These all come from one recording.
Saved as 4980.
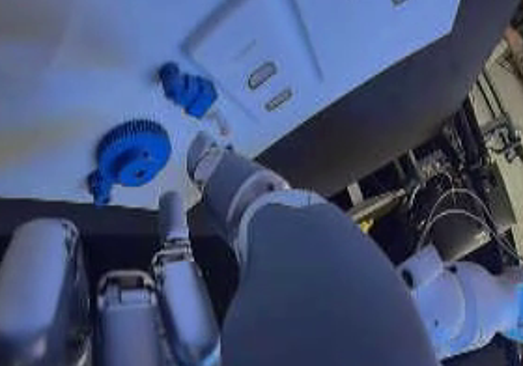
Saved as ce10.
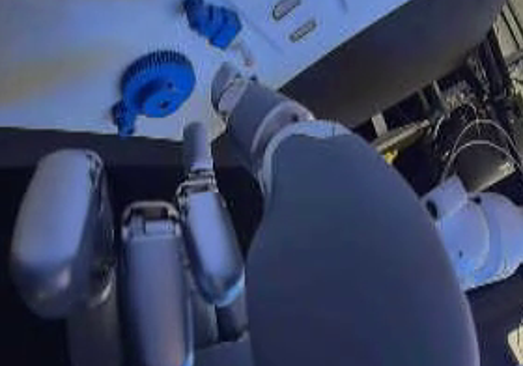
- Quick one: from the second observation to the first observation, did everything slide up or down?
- down
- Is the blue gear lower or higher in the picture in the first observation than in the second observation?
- lower
